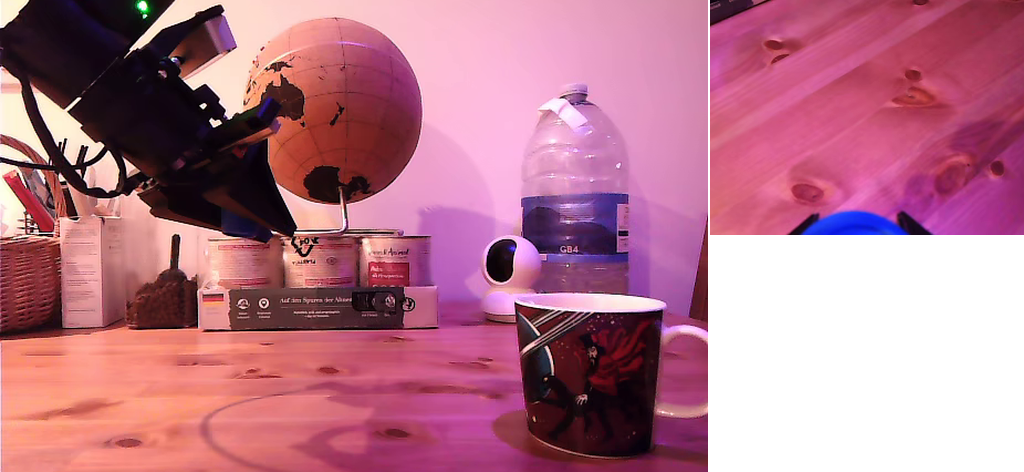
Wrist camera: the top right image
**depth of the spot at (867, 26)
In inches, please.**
I'd estimate 14.8 in.

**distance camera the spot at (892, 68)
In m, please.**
Maybe 0.346 m.

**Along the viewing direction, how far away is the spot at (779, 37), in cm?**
I'd estimate 34.7 cm.

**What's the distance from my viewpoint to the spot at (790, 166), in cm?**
Its depth is about 27.2 cm.

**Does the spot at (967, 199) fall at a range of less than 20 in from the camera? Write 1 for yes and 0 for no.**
1

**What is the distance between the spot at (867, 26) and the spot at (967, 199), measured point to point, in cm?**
Straight line: 19.1 cm.

